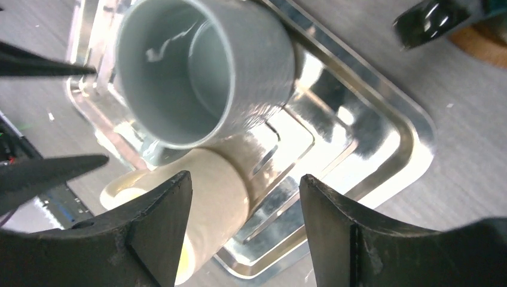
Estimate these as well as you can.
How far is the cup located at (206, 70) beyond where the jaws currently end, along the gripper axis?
About 0.118 m along the axis.
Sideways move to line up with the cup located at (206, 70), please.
0.036 m to the left to line up with the cup located at (206, 70).
